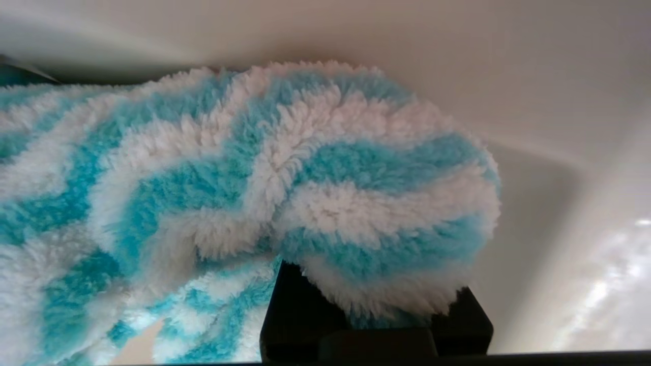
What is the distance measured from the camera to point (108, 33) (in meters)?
0.105

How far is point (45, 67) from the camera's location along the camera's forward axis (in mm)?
112

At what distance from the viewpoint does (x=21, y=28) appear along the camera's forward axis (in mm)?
104
